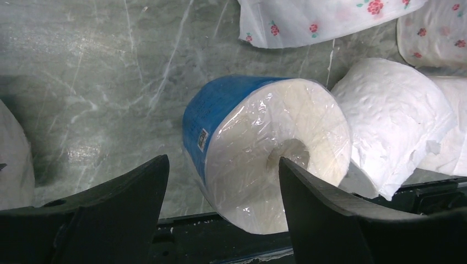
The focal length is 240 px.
> How far the fingers are from the blue-wrapped roll at (x=264, y=154), in mm? Use a full sentence.
The Euclidean distance from the gripper fingertips to the blue-wrapped roll at (x=264, y=154) is 27 mm.
